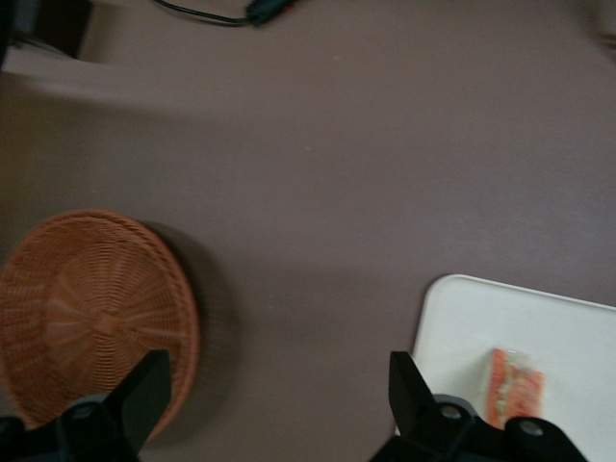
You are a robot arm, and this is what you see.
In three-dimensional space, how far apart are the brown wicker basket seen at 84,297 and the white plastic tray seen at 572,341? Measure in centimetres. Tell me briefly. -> 58.1 centimetres or so.
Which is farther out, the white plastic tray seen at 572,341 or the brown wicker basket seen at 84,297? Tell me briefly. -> Probably the brown wicker basket.
